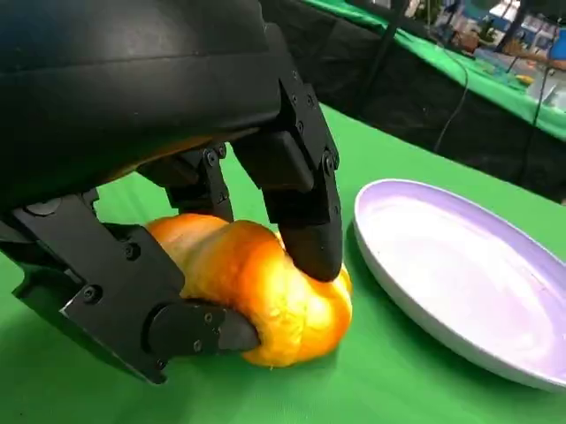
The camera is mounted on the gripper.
**Question:** Who's closer to the camera, the spot at column 441, row 93 or the spot at column 416, row 360?
**Answer:** The spot at column 416, row 360.

**Question:** How far is the spot at column 404, row 34 from me, looking through this camera (m)?
**Answer:** 0.856 meters.

**Question:** distance camera the spot at column 369, row 69
Use m.
**Answer:** 0.841 meters.

**Question:** Is the spot at column 349, row 228 more distant from the camera than 0.17 meters?
**Answer:** Yes.

**Question:** Order the spot at column 149, row 344 and the spot at column 345, row 171 by distance to the camera: which is closest?
**Answer:** The spot at column 149, row 344.

